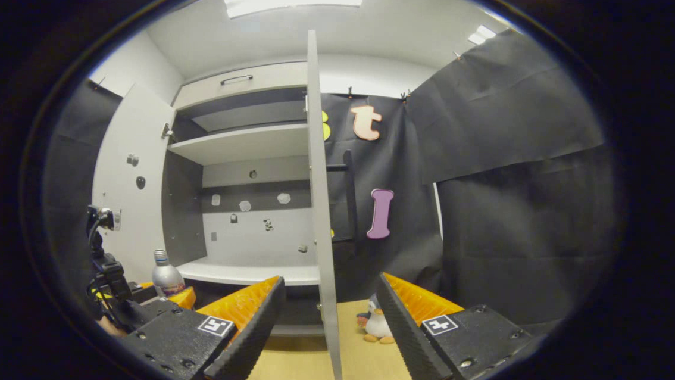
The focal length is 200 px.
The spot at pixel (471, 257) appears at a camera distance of 67.0 cm.
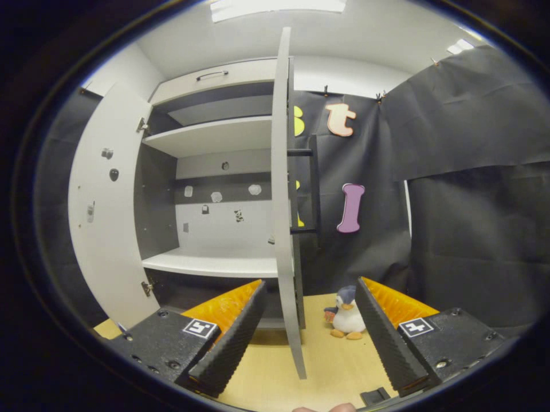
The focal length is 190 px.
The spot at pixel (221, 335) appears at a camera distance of 7.2 cm.
